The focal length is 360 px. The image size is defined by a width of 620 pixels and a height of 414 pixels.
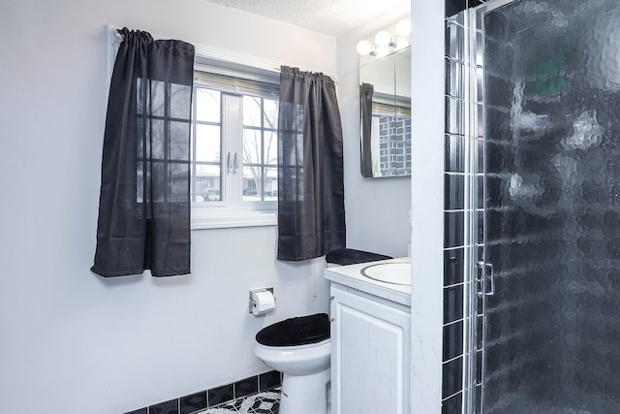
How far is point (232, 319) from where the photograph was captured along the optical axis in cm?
202

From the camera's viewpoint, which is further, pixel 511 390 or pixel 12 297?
pixel 12 297

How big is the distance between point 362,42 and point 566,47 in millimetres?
1308

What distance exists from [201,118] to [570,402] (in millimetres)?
1947

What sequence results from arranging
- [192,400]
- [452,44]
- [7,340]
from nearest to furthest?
[452,44]
[7,340]
[192,400]

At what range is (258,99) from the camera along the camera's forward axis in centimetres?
218

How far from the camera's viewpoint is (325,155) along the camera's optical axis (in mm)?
2266

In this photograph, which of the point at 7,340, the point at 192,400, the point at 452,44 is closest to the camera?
the point at 452,44

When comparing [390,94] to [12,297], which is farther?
[390,94]

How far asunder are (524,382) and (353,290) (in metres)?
0.60

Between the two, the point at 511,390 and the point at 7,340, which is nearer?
the point at 511,390

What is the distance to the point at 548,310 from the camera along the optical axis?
3.19 ft

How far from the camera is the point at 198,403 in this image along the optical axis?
1.90 meters

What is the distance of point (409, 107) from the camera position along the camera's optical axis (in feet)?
6.24

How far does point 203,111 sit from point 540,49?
160cm

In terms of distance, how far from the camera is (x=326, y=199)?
2258 millimetres

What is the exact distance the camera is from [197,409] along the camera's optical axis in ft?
6.20

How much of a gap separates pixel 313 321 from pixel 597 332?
1228mm

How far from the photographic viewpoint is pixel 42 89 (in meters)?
1.53

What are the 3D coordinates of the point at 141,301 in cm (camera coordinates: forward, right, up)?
(177, -84, -47)

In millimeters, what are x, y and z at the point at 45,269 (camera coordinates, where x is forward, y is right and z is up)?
(1544, -1151, -269)

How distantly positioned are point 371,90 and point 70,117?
1561mm

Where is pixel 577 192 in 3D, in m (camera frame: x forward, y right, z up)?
(0.92, 0.69, 0.04)
